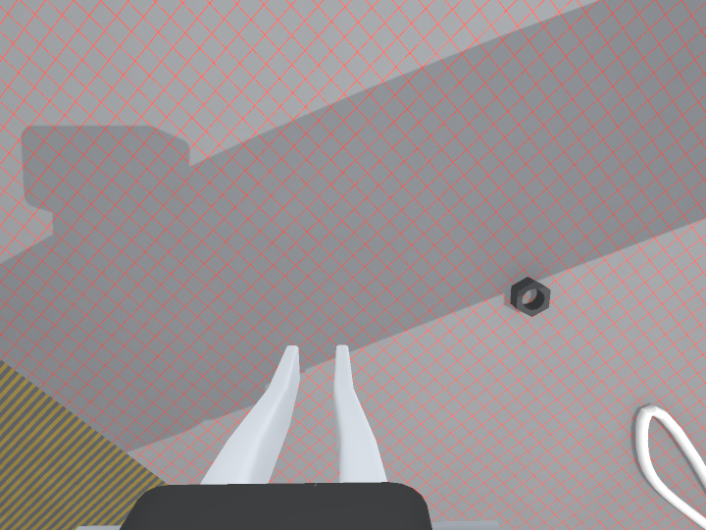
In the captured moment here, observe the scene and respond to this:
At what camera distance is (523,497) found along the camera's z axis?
0.24m

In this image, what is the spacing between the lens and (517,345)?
0.21 metres

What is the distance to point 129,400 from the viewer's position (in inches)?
8.68

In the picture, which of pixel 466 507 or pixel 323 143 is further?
pixel 466 507

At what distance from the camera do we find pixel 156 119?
7.15 inches

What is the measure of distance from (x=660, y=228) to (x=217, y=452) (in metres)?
0.26

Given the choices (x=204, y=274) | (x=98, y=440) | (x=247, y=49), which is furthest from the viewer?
(x=98, y=440)

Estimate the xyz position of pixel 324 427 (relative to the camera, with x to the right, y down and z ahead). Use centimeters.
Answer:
(-1.6, 9.1, 22.6)

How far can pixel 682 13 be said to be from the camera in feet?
0.56

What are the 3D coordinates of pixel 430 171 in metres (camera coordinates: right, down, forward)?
(0.037, -0.044, 0.189)

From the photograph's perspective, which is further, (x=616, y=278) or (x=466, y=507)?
(x=466, y=507)

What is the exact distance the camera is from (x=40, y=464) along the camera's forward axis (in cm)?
115.9

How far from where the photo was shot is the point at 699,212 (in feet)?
0.64

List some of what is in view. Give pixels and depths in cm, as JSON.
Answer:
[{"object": "nut", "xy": [536, 302], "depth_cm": 20.3}]

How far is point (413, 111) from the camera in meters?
0.18

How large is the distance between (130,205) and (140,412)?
115 millimetres

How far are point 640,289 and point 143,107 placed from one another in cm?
25.5

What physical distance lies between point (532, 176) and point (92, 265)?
0.716 feet
